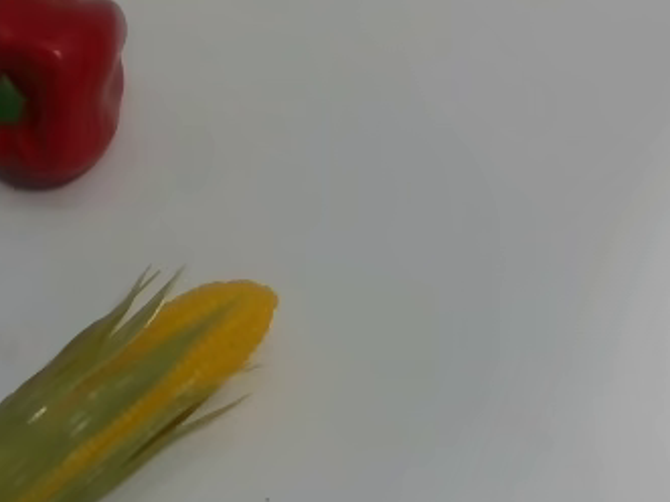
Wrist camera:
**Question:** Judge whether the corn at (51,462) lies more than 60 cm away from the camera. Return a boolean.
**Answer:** False

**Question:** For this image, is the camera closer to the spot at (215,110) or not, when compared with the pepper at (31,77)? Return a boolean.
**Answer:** False

